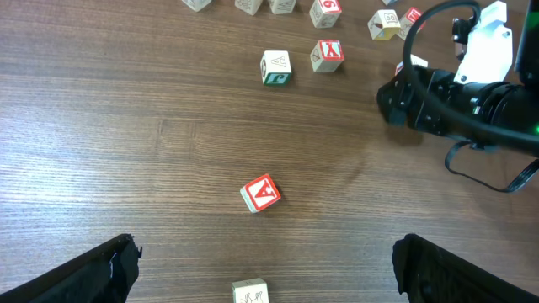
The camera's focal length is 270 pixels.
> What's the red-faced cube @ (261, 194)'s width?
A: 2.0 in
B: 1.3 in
B
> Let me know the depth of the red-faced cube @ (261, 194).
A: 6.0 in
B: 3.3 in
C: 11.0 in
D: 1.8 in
C
